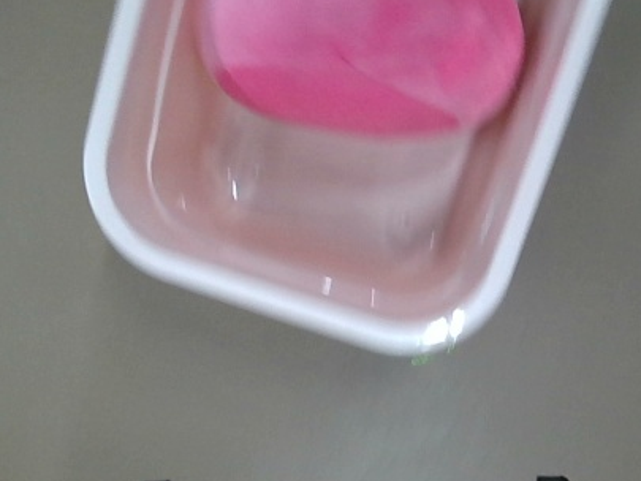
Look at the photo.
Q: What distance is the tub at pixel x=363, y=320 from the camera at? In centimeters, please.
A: Looks like 32.7 cm.
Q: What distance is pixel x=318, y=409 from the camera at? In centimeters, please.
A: Looks like 47.9 cm.
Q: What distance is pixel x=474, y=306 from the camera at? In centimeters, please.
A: Looks like 32.1 cm.
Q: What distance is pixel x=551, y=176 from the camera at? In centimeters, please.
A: Looks like 43.9 cm.
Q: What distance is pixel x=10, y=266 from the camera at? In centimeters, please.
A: Looks like 49.9 cm.
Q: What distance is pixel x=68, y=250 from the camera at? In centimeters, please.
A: Looks like 49.2 cm.
